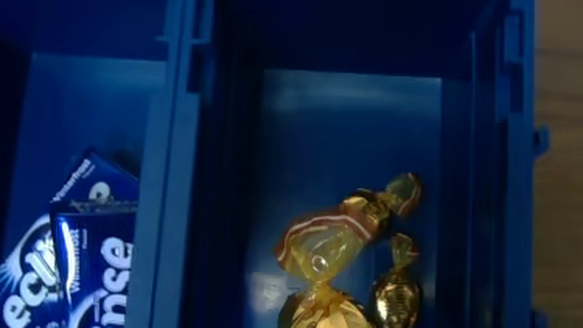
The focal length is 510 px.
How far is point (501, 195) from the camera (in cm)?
14.1
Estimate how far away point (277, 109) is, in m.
0.22
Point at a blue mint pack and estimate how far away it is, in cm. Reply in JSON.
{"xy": [95, 226], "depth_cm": 16.9}
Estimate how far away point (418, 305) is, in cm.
19.7
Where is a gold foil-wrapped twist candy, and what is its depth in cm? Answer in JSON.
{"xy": [395, 297], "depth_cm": 19.2}
